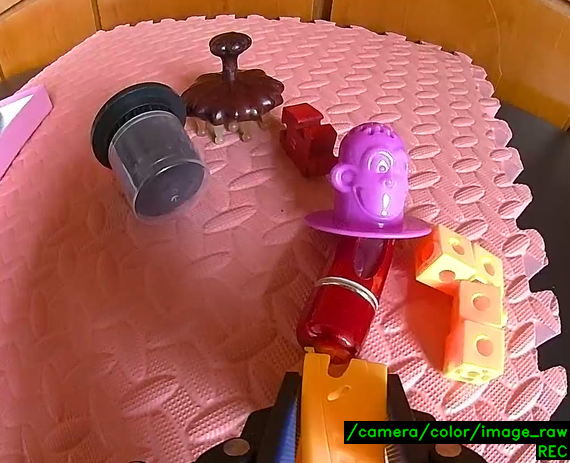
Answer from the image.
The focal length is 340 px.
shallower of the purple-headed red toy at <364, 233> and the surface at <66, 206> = the purple-headed red toy at <364, 233>
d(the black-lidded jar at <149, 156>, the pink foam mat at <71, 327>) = 89 mm
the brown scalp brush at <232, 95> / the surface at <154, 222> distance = 87 mm
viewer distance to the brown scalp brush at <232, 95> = 194 mm
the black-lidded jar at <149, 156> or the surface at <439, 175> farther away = the surface at <439, 175>
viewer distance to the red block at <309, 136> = 175 mm
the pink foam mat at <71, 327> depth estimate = 139 mm
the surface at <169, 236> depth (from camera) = 172 mm
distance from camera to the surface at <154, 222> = 178 mm
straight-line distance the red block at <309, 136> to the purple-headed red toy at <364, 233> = 72 mm
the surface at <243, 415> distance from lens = 117 mm
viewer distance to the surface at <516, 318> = 140 mm
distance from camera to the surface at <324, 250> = 165 mm
